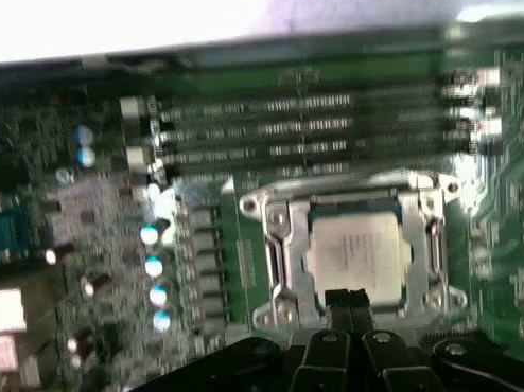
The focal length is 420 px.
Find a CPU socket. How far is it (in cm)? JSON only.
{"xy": [351, 232], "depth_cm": 18.8}
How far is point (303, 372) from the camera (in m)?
0.088
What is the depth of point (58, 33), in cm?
3.9
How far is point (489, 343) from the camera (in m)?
0.203
